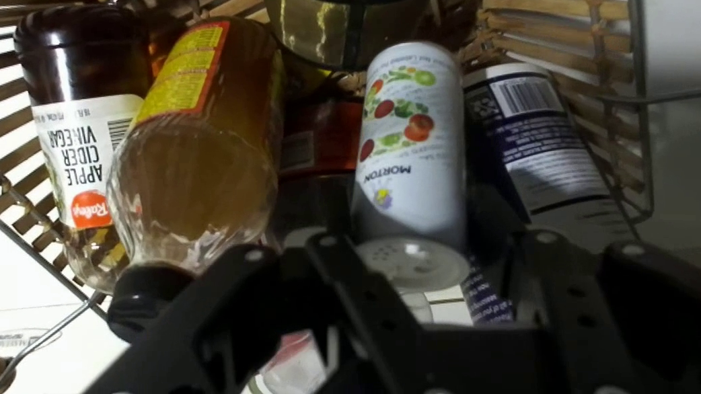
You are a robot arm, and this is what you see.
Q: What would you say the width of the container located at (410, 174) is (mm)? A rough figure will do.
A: 37
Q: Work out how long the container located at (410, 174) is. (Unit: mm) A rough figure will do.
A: 96
